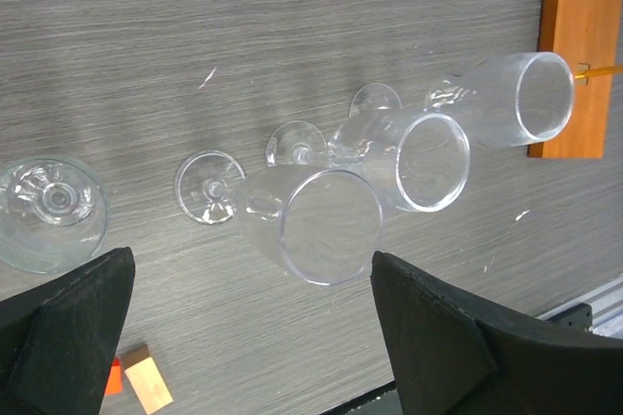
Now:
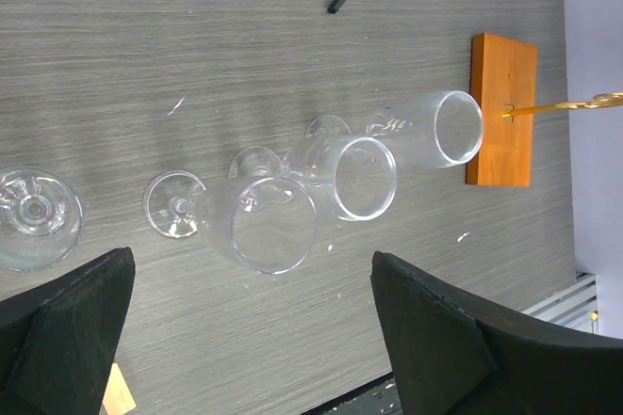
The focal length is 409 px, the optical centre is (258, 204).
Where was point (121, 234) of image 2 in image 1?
[152, 221]
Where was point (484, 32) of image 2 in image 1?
out of view
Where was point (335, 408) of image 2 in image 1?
[378, 398]
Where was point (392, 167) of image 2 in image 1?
[466, 149]
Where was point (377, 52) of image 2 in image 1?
[432, 7]
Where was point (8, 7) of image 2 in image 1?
out of view
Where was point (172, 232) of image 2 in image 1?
[206, 218]
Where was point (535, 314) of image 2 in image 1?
[595, 299]
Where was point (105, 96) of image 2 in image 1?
[129, 69]
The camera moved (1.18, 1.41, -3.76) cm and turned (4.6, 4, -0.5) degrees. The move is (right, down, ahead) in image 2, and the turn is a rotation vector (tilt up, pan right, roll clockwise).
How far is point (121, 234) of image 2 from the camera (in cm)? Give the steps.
In image 1: (152, 221)
Lens distortion: small
Corrected for the turn = (152, 221) rotated by (-4.6, -4, 0.5) degrees = (120, 254)
Parallax in y = 254 - 234 = 20 px
Pixels from centre = 254 - 204 = 50 px
Depth = (focal length × move down - pixels from centre × move ahead) / parallax = (409 × 1.41 - 50 × (-3.76)) / 20 = (576.69 - (-188)) / 20 = 764.69 / 20 = 38.2 cm
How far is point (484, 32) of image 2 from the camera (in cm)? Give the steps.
In image 1: out of view, so can't triangulate
Estimated depth ≈ 58.6 cm
